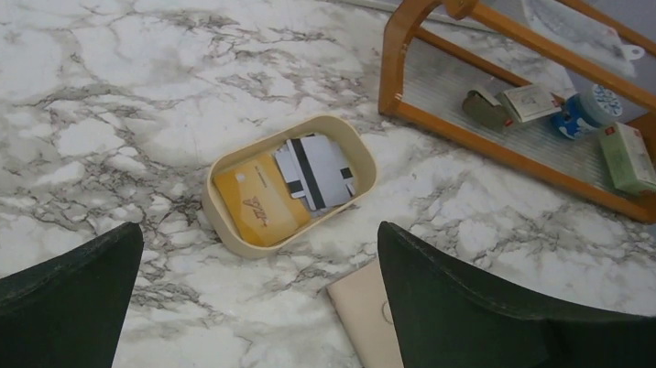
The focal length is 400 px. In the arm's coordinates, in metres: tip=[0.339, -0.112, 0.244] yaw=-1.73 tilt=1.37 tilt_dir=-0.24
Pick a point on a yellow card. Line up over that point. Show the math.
Yellow card: at (259, 200)
Spot straight below the gripper: (174, 319)
Offset right in the picture: about 0.070 m
Offset up in the picture: about 0.117 m
Picture right, in the arm's axes = (cos(yaw), sin(yaw)) = (cos(-1.73), sin(-1.73)) = (-0.159, -0.987)
Picture up, in the arm's axes = (-sin(yaw), cos(yaw)) = (0.987, -0.159)
Move = offset right * picture right + offset up * picture up = 0.070 * (-0.159, -0.987) + 0.117 * (0.987, -0.159) = (0.104, -0.088) m
Target = tip + move = (0.339, -0.112) + (0.104, -0.088) = (0.443, -0.200) m
Distance to move = sqrt(0.104^2 + (-0.088)^2) = 0.136 m
Already lined up (within 0.02 m)? 0.136 >= 0.02, so no
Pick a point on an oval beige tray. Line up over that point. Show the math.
Oval beige tray: at (252, 248)
Spot straight below the gripper: (174, 319)
Offset right in the picture: about 0.055 m
Offset up in the picture: about 0.055 m
Picture right, in the arm's axes = (cos(yaw), sin(yaw)) = (cos(-1.73), sin(-1.73)) = (-0.159, -0.987)
Picture up, in the arm's axes = (-sin(yaw), cos(yaw)) = (0.987, -0.159)
Move = offset right * picture right + offset up * picture up = 0.055 * (-0.159, -0.987) + 0.055 * (0.987, -0.159) = (0.046, -0.063) m
Target = tip + move = (0.339, -0.112) + (0.046, -0.063) = (0.385, -0.175) m
Distance to move = sqrt(0.046^2 + (-0.063)^2) = 0.078 m
Already lined up (within 0.02 m)? 0.078 >= 0.02, so no
